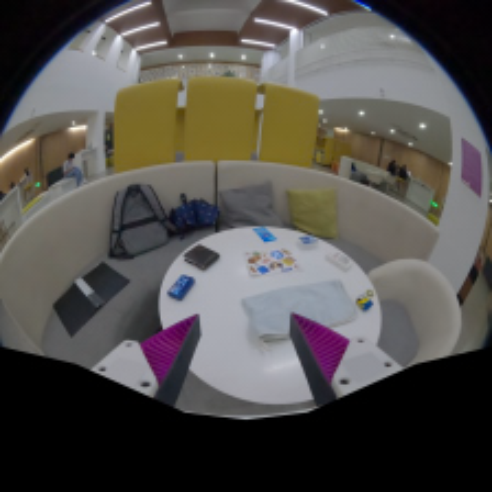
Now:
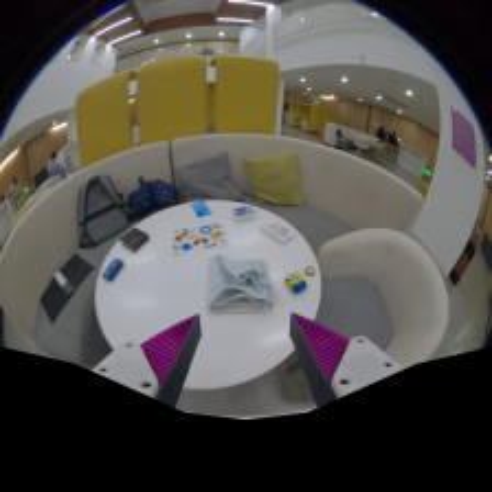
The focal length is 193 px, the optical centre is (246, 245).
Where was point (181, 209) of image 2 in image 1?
[242, 232]
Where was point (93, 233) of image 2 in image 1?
[128, 244]
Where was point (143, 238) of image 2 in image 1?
[213, 256]
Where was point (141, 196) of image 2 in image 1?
[186, 213]
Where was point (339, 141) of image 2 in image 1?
[353, 175]
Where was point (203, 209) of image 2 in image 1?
[267, 235]
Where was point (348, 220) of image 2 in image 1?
[376, 253]
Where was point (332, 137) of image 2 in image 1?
[348, 171]
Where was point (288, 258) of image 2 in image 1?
[353, 282]
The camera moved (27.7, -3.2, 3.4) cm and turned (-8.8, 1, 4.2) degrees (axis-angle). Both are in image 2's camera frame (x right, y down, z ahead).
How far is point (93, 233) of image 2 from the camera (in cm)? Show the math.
Same point in image 1: (128, 244)
Lens distortion: too large to triangulate
Depth ≈ 98.3 cm
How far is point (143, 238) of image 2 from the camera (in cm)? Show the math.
Same point in image 1: (213, 256)
Lens distortion: too large to triangulate
Depth ≈ 69.3 cm
